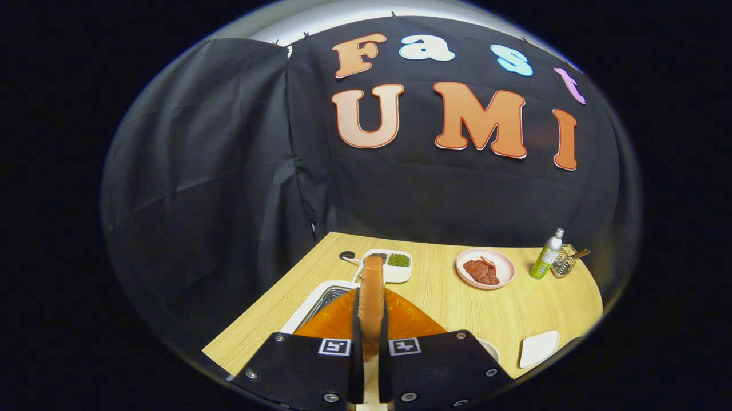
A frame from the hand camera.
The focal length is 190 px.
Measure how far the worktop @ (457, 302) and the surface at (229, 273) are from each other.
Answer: Approximately 87.6 cm.
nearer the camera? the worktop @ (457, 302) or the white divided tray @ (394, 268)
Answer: The worktop is the nearer one.
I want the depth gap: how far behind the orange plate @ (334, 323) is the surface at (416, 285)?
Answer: My estimate is 38.6 cm.
